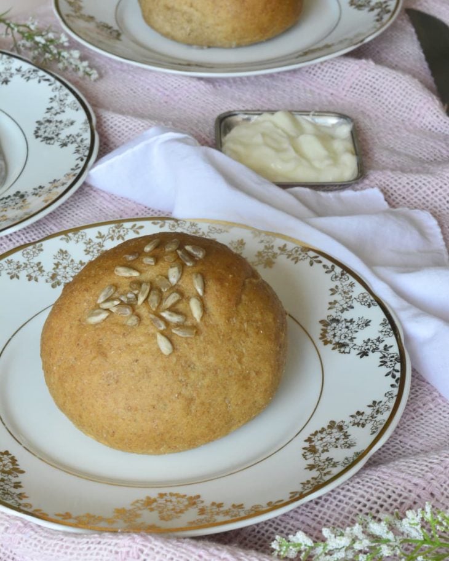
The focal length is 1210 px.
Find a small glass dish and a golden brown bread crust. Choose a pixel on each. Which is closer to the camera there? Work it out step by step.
Small glass dish: at (315, 117), depth ≈ 62.5 cm
Golden brown bread crust: at (153, 380), depth ≈ 44.5 cm
Comparison: 44.5 < 62.5
Closer to the camera: golden brown bread crust
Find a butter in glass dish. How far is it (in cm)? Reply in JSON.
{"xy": [293, 146], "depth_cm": 59.8}
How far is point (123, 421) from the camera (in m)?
0.447
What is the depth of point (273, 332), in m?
0.466
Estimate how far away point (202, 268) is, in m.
0.464
